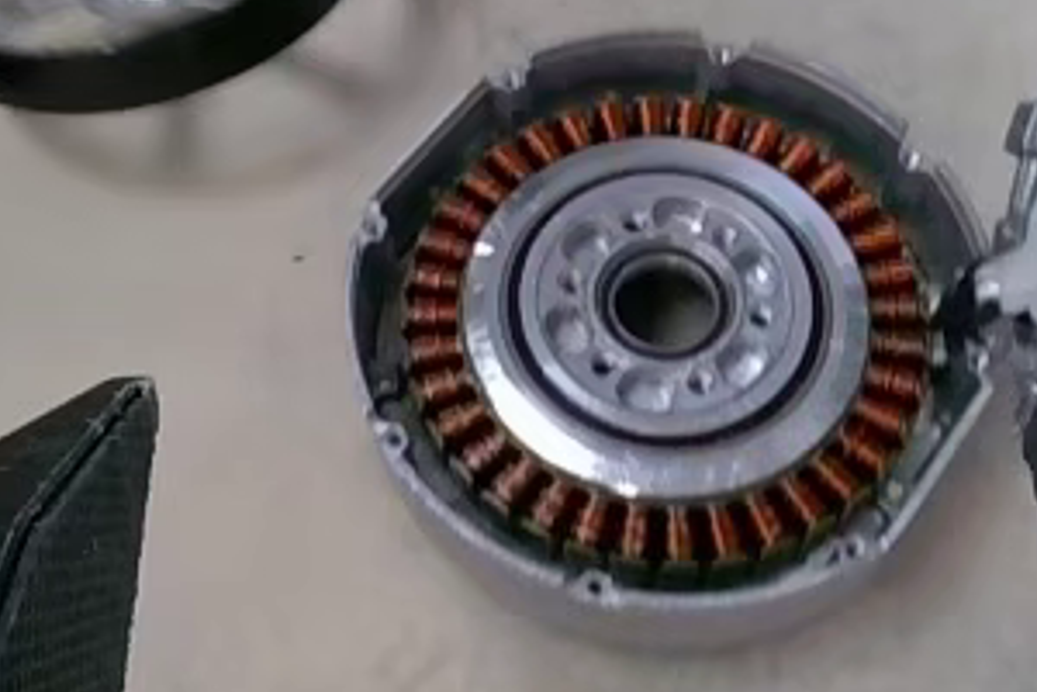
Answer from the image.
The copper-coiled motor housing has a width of 8.9 centimeters.
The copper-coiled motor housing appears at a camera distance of 19.2 centimeters.
